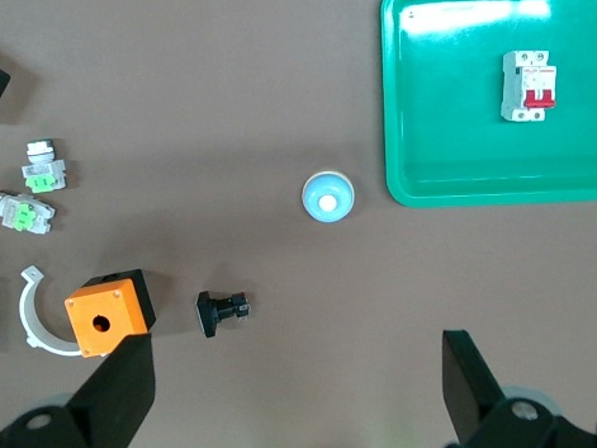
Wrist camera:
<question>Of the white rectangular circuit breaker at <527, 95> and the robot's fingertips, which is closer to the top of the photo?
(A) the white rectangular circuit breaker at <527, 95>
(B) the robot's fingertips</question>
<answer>A</answer>
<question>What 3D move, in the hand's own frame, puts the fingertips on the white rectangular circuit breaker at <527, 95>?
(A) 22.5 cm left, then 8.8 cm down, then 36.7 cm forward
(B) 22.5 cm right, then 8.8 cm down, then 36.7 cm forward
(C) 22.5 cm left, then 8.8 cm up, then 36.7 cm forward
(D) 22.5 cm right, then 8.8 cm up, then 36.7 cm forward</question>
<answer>D</answer>
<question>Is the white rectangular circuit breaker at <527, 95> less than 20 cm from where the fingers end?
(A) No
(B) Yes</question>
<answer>A</answer>
